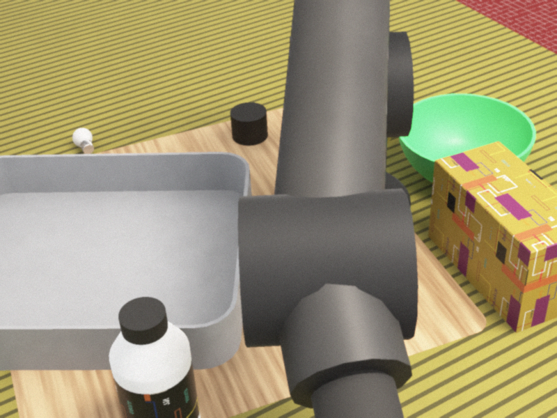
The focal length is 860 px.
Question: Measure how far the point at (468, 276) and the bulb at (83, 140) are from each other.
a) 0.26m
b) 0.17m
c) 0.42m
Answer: c)

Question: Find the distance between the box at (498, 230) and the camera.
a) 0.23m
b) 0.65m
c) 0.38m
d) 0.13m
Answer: b)

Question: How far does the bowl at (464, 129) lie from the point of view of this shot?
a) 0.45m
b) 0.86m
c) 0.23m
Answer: b)

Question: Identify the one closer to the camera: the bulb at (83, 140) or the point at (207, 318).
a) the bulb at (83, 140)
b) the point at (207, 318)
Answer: b)

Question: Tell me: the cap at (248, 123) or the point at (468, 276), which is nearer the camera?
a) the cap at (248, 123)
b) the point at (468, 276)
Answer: b)

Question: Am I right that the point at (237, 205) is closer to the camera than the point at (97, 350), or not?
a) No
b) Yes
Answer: a)

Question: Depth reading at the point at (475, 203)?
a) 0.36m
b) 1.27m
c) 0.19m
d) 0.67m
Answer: d)

